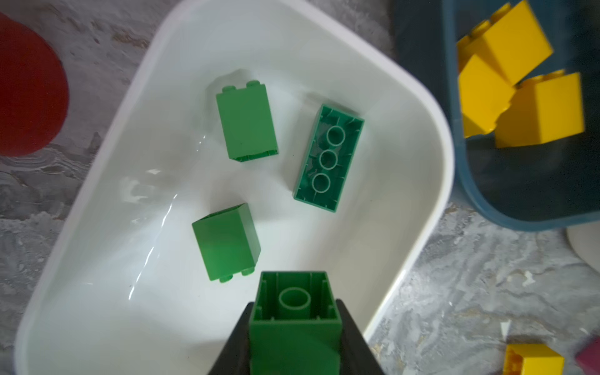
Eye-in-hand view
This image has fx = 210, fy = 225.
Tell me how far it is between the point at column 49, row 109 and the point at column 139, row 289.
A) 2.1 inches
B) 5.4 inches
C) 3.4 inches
B) 5.4 inches

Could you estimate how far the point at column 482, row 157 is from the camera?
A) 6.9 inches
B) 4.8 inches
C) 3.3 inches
A) 6.9 inches

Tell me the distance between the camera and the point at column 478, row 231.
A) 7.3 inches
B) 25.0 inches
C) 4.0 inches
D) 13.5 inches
A) 7.3 inches

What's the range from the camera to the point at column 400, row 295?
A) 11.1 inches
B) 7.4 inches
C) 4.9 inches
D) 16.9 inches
B) 7.4 inches

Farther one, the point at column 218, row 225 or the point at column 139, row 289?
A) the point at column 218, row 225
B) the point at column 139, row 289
B) the point at column 139, row 289

